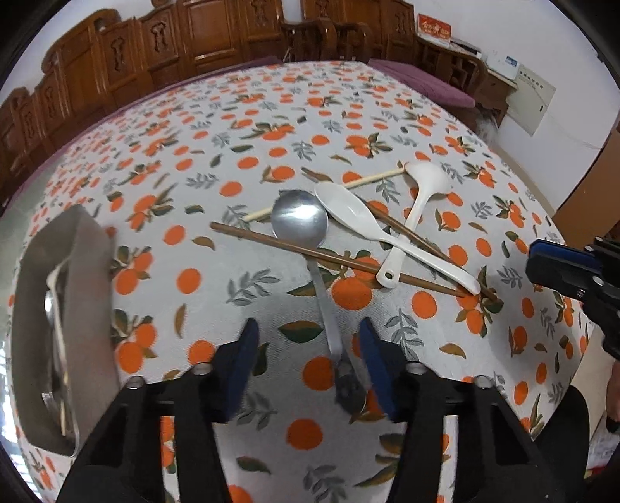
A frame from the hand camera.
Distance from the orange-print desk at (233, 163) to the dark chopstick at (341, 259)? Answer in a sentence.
Taking depth into account, the dark chopstick at (341, 259) and the orange-print desk at (233, 163) are 15.7 centimetres apart.
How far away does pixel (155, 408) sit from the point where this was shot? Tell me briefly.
The depth of pixel (155, 408) is 6.1 centimetres.
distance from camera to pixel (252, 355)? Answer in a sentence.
Relative to the camera, pixel (252, 355) sits at a depth of 10.0 centimetres.
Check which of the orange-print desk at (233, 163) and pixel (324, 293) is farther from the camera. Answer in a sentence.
Comparing the orange-print desk at (233, 163) with pixel (324, 293), the object at greater depth is the orange-print desk at (233, 163).
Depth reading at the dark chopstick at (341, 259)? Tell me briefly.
The depth of the dark chopstick at (341, 259) is 17.0 centimetres.
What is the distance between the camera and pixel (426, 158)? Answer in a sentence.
From where the picture was taken, pixel (426, 158) is about 24.5 centimetres away.
